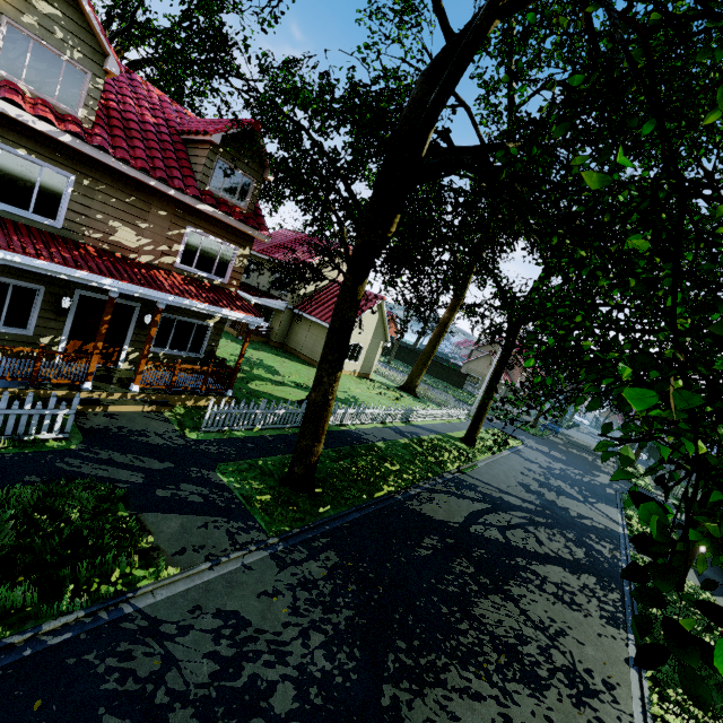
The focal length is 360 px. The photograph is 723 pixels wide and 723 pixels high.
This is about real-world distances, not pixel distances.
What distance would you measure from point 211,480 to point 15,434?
160 inches

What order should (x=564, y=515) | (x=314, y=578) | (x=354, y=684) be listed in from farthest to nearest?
(x=564, y=515) > (x=314, y=578) > (x=354, y=684)

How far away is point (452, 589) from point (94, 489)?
26.2ft

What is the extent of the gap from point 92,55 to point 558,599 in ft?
59.7

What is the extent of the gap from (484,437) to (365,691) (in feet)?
74.0

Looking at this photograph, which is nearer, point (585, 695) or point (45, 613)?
point (45, 613)

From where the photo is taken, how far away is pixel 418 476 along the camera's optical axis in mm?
14297

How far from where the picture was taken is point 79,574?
5.41 meters

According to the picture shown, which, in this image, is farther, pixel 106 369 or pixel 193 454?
pixel 106 369

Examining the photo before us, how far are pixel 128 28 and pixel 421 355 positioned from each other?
27.8 meters

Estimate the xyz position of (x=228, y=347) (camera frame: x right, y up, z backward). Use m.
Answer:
(-8.10, 0.86, -22.06)

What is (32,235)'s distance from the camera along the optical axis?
857 cm

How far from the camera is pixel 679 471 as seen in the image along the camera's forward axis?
44406 mm

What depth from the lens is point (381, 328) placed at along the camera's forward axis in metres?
29.4

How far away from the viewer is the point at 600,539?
15.5m

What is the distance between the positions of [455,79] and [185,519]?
30.3ft

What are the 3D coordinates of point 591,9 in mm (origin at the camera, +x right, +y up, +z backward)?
(2812, 4304, -4422)

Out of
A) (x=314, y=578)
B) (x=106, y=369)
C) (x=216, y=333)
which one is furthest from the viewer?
(x=216, y=333)

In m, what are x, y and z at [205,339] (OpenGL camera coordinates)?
(-5.96, 0.84, -13.77)

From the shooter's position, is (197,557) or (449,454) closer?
(197,557)

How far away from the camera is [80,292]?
10266 mm

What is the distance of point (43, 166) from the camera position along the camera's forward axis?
8.80 m

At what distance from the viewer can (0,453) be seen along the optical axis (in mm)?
6973
